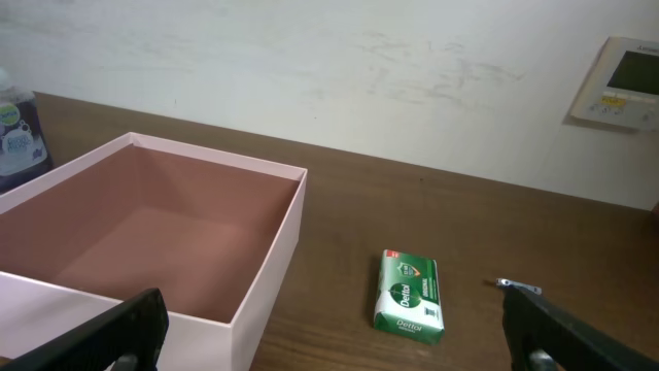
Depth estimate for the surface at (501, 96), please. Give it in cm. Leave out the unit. 55.0
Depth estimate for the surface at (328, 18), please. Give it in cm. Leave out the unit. 52.6
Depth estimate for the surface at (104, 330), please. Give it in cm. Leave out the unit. 7.1
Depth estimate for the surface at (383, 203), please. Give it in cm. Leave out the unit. 48.5
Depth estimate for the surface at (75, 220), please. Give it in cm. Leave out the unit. 29.5
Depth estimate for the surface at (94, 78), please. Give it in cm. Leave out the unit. 62.3
